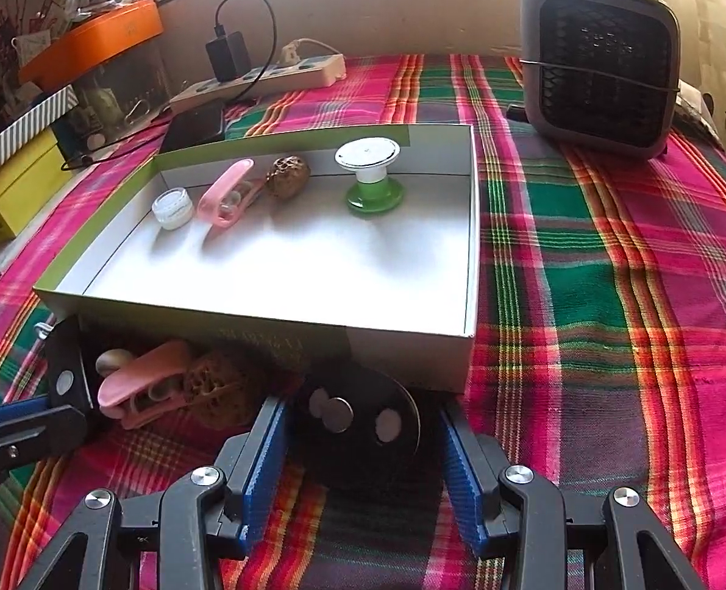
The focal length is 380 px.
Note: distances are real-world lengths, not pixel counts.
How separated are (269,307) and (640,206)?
22.5 cm

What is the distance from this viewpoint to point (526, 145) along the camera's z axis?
0.780 feet

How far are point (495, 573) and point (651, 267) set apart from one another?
0.159 meters

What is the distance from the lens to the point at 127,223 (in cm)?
23.6

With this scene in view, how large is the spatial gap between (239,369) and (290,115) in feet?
0.965

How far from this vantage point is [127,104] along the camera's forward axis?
0.479 metres

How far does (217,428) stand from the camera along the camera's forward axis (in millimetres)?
120

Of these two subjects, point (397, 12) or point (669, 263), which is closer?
point (669, 263)

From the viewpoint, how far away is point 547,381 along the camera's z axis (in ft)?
0.405

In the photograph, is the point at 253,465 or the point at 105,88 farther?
the point at 105,88

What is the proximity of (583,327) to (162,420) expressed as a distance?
0.181m

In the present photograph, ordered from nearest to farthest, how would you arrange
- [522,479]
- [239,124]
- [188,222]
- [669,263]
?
1. [522,479]
2. [669,263]
3. [188,222]
4. [239,124]

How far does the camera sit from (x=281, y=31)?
0.484 meters

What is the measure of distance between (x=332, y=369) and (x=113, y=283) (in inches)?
7.00

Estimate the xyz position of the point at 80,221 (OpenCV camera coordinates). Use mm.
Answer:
(-280, -76, 291)

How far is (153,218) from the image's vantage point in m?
0.248

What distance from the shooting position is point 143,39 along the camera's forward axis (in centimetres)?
43.0

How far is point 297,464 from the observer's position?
0.119 metres

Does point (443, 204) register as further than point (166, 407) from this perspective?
Yes

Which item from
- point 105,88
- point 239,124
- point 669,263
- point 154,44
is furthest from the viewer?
point 154,44

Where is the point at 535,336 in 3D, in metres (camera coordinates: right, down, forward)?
(0.069, 0.016, 0.138)

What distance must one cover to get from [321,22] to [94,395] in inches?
22.67

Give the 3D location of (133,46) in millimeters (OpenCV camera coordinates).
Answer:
(-366, -408, 422)
